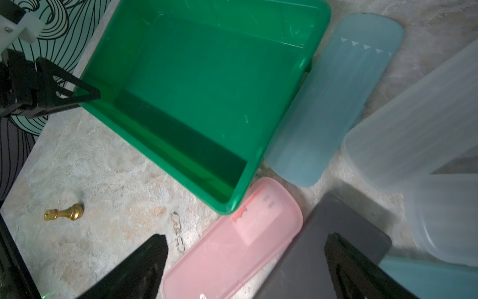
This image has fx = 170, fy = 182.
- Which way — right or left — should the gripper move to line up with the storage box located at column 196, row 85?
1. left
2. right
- 1.
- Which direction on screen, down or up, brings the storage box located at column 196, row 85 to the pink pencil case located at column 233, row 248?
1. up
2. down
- 2.
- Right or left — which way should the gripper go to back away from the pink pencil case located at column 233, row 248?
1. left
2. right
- 2.
